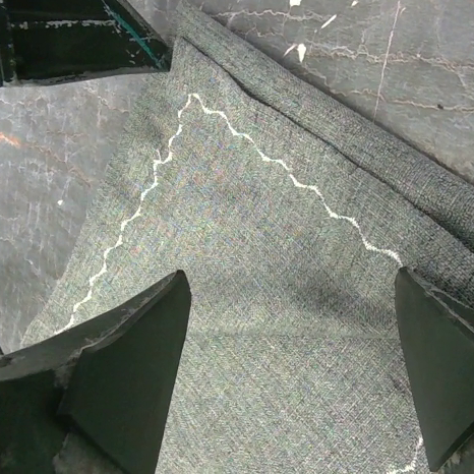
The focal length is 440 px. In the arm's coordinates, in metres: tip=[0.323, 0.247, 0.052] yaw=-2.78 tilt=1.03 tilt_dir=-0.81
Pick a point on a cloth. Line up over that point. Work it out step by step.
Cloth: pixel (267, 194)
Going straight down, the gripper lands at: (343, 273)
Gap right in the picture ≈ -0.040 m
Gap up in the picture ≈ 0.035 m
Picture right, in the arm's axes = (cos(yaw), sin(yaw)) = (cos(-2.78), sin(-2.78)) = (-0.935, -0.354)
Picture up, in the arm's axes = (-sin(yaw), cos(yaw)) = (0.354, -0.935)
Move = gap right * picture right + gap up * picture up = -0.040 * (-0.935, -0.354) + 0.035 * (0.354, -0.935) = (0.050, -0.019) m
Target = tip + move = (0.323, 0.247) + (0.050, -0.019) = (0.373, 0.228) m
Length of the move = sqrt(0.050^2 + (-0.019)^2) = 0.053 m
Lined up before the move (within 0.02 m)? 0.053 >= 0.02, so no
